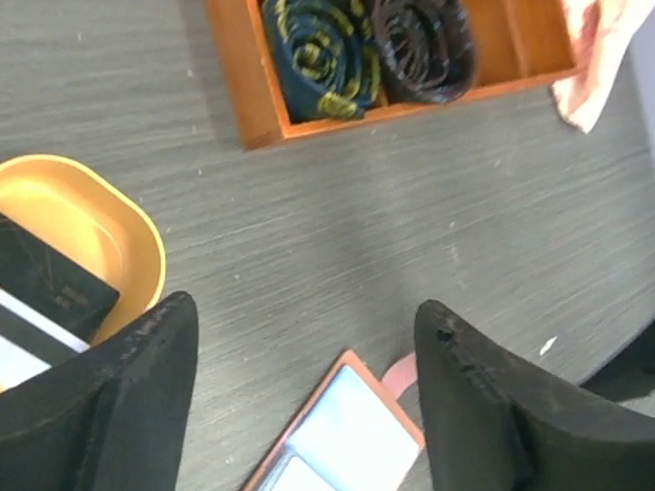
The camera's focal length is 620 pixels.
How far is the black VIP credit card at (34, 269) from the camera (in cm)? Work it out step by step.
Real span ≈ 3.0 cm
Endpoints: (16, 297), (50, 246)
Span in the image = √((50 − 16)² + (297 − 246)²) = 61 px
Distance = focal length × real span / span in the image = 620 × 3.0 / 61 = 30.5 cm
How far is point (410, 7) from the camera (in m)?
0.43
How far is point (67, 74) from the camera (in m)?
0.35
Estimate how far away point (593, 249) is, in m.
0.64
